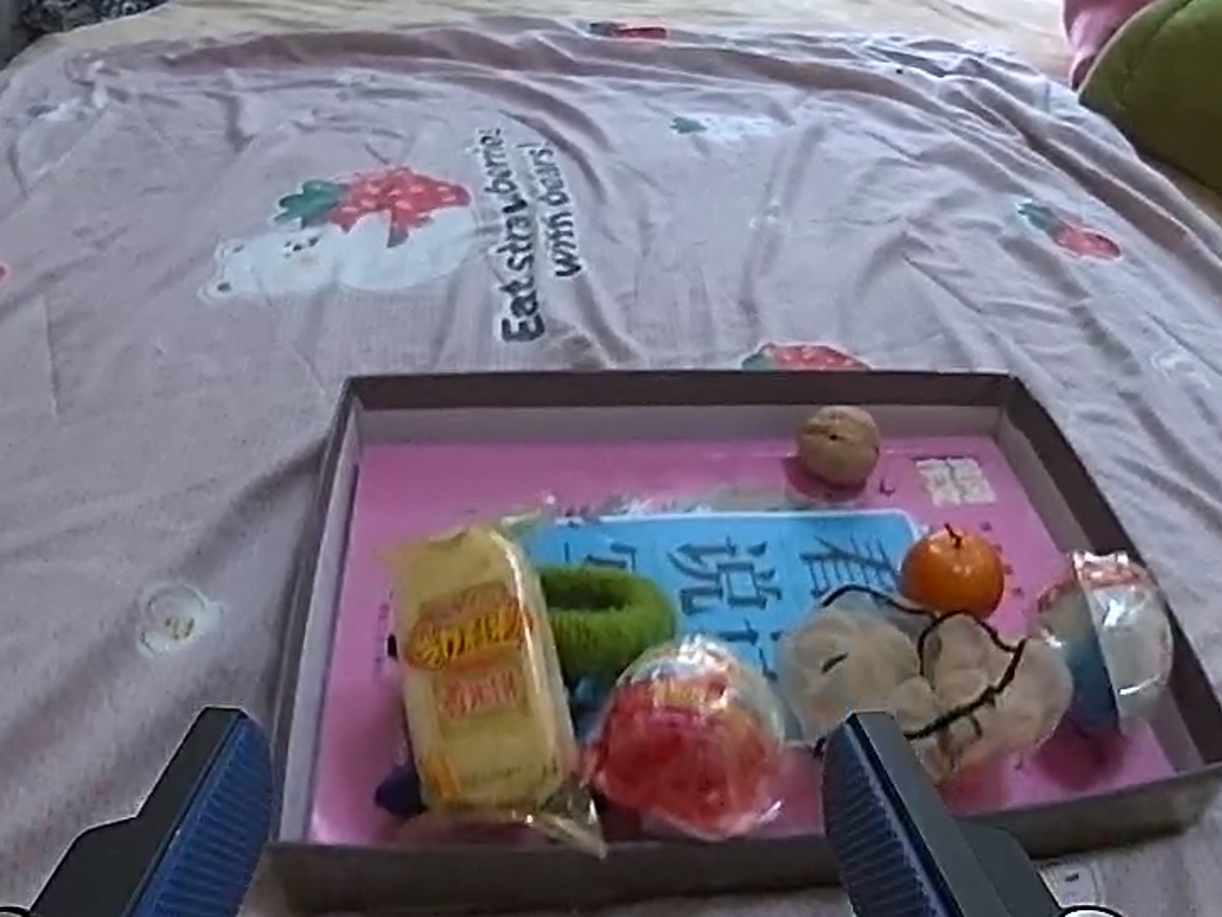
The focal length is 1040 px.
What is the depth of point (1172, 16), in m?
0.70
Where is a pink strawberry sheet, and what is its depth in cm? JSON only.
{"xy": [68, 346], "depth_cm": 49.1}
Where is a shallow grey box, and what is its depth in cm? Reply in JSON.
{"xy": [304, 599], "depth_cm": 34.1}
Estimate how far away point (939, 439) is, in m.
0.45
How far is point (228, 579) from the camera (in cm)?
37.2
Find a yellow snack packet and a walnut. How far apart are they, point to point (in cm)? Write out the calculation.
Yellow snack packet: pixel (481, 675), depth ≈ 27.1 cm
Walnut: pixel (841, 447), depth ≈ 41.4 cm
Gap across the image ≈ 14.9 cm
Depth gap = 41.4 − 27.1 = 14.3 cm
Distance = √(gap across the image² + depth gap²) = √(14.9² + 14.3²) = 20.7 cm
